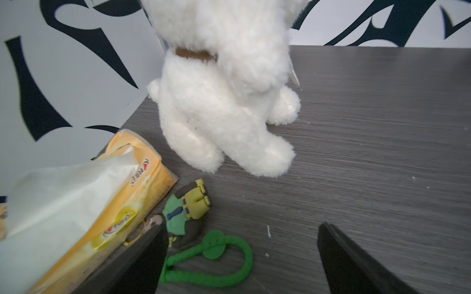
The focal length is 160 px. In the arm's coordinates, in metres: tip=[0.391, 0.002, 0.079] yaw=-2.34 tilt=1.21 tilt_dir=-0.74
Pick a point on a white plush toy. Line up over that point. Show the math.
White plush toy: pixel (224, 89)
Where the gripper would land: (243, 255)
Gap right in the picture ≈ -0.008 m
Gap up in the picture ≈ 0.088 m
Picture right, in the arm's axes = (cos(yaw), sin(yaw)) = (cos(-2.34), sin(-2.34)) = (-0.696, -0.718)
Picture up, in the arm's axes = (-sin(yaw), cos(yaw)) = (0.718, -0.696)
Move = gap right * picture right + gap up * picture up = -0.008 * (-0.696, -0.718) + 0.088 * (0.718, -0.696) = (0.069, -0.056) m
Goal = tip + move = (0.391, 0.002) + (0.069, -0.056) = (0.460, -0.054) m
Length of the move = sqrt(0.069^2 + (-0.056)^2) = 0.089 m
Lined up already (within 0.02 m)? 0.089 >= 0.02, so no
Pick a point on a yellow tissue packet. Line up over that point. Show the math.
Yellow tissue packet: pixel (89, 203)
Where the gripper would land: (243, 255)
Gap right in the picture ≈ -0.133 m
Gap up in the picture ≈ 0.033 m
Picture right, in the arm's axes = (cos(yaw), sin(yaw)) = (cos(-2.34), sin(-2.34)) = (-0.696, -0.718)
Picture up, in the arm's axes = (-sin(yaw), cos(yaw)) = (0.718, -0.696)
Move = gap right * picture right + gap up * picture up = -0.133 * (-0.696, -0.718) + 0.033 * (0.718, -0.696) = (0.116, 0.073) m
Goal = tip + move = (0.391, 0.002) + (0.116, 0.073) = (0.507, 0.075) m
Length of the move = sqrt(0.116^2 + 0.073^2) = 0.137 m
Lined up already (within 0.02 m)? 0.137 >= 0.02, so no
